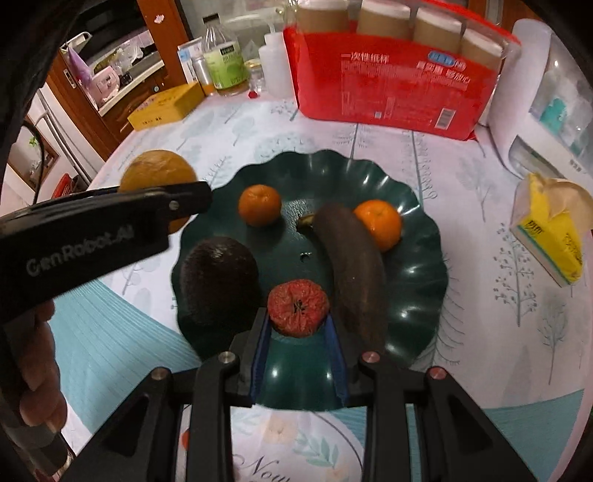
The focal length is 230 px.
the surface at column 311, row 344 or the surface at column 395, row 174 in front: surface at column 311, row 344
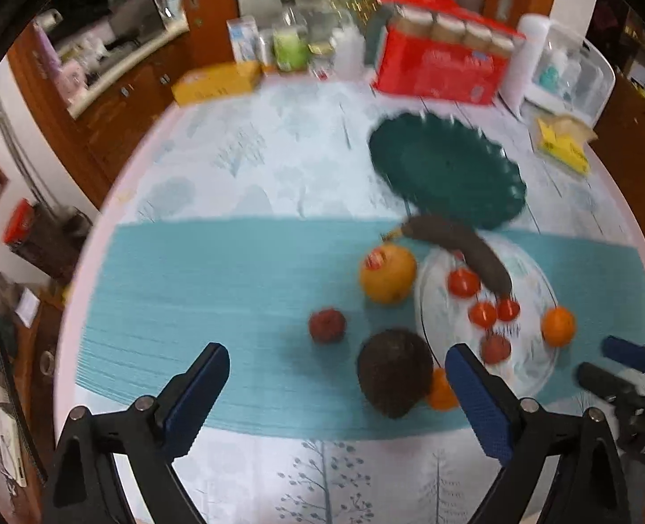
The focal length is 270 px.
the surface at column 119, row 312 or the surface at column 417, row 432 in front: surface at column 417, row 432
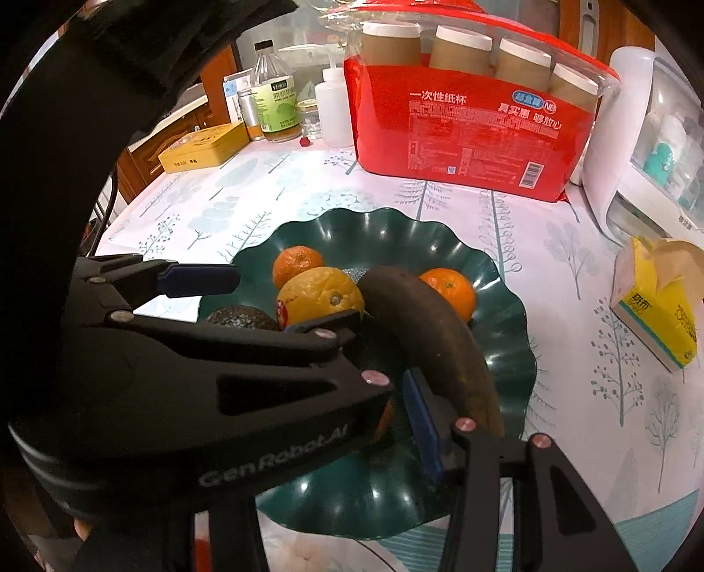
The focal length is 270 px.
the surface at column 246, row 122 or the surface at column 507, row 493 in front: surface at column 507, row 493
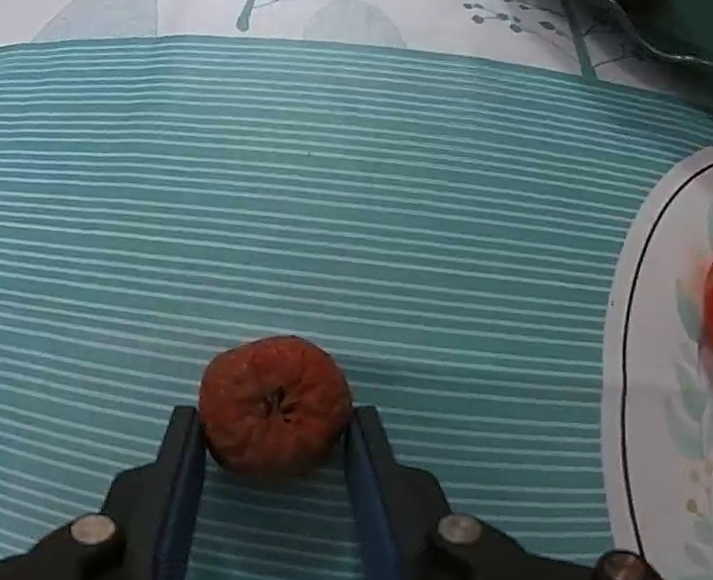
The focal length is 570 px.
the surface at column 58, row 568 or the surface at column 120, row 423 in front: surface at column 58, row 568
